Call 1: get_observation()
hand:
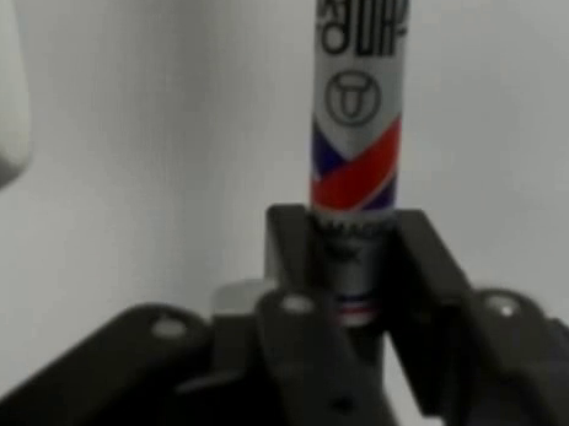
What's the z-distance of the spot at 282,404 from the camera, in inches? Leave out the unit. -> 3.9
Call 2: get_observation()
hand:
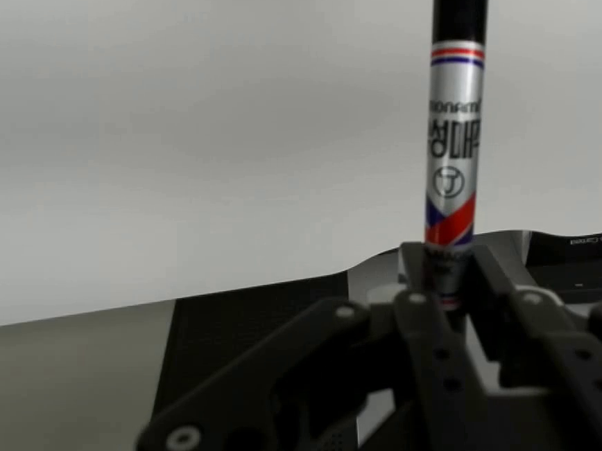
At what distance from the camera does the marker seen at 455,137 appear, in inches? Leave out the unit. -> 5.6
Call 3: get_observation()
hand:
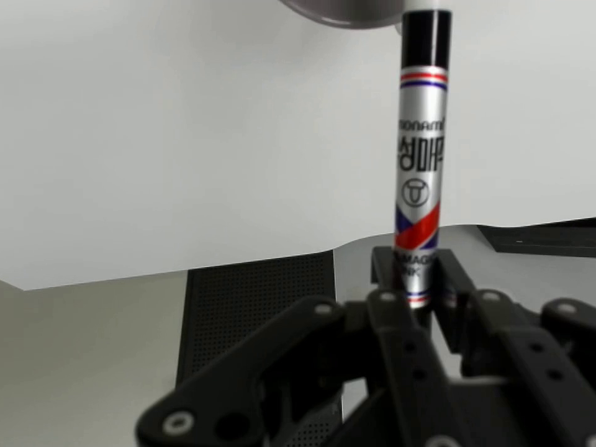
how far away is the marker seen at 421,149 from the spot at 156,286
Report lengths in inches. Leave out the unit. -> 38.5
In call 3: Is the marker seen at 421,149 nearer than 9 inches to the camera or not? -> Yep.
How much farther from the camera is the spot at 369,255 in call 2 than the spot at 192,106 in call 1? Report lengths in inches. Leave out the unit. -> 13.0
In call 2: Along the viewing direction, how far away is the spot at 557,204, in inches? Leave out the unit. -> 18.7
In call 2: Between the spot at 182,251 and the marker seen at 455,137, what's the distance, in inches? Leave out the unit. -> 16.9
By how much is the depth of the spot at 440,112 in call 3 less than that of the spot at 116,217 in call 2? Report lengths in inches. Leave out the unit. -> 14.2
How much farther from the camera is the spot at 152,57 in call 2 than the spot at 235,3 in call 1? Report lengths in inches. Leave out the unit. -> 6.9
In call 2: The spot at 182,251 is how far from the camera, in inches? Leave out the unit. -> 21.2
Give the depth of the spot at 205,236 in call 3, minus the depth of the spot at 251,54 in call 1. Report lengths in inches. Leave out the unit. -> 15.5
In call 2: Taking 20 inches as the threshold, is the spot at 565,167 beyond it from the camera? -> Nope.
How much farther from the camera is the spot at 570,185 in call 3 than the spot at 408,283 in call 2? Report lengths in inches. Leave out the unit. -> 13.9
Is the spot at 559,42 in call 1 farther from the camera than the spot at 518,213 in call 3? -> Nope.
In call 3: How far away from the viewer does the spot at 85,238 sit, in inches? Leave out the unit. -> 23.5
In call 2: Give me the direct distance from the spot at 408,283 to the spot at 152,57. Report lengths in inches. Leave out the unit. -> 11.8
